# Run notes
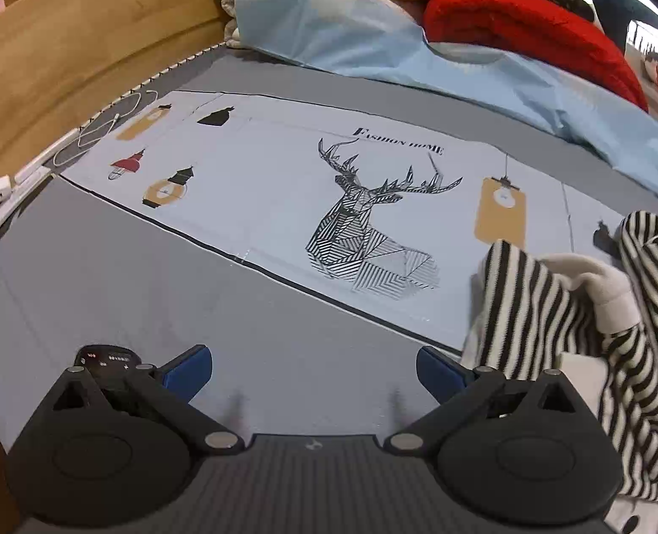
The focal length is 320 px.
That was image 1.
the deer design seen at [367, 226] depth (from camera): 12.1 inches
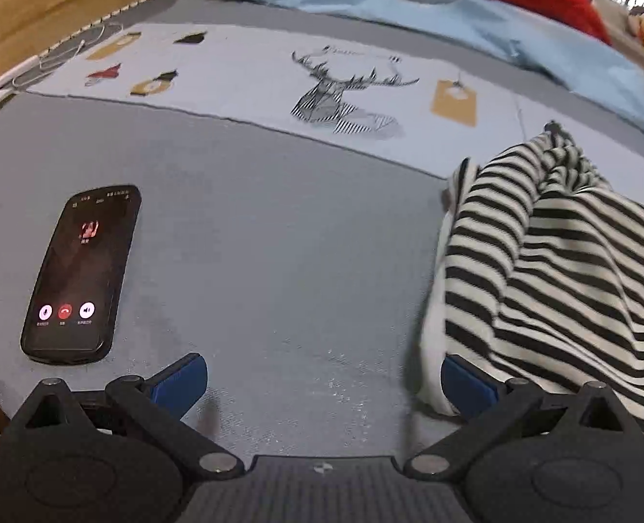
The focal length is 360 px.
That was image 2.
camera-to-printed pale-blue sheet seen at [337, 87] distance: 16.3 inches
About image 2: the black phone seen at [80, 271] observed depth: 8.9 inches
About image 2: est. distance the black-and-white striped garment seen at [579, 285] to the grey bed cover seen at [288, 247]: 8.4 inches
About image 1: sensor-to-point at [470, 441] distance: 2.2 inches
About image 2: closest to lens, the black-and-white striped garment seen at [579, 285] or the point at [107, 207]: The black-and-white striped garment seen at [579, 285]
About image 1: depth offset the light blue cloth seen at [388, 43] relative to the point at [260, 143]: 4.5 inches
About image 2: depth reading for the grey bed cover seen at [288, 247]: 10.3 inches
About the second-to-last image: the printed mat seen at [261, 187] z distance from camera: 13.7 inches
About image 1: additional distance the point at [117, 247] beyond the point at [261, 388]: 3.4 inches
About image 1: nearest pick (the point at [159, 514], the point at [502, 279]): The point at [159, 514]
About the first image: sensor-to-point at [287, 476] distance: 1.9 inches
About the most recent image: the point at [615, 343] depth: 7.0 inches
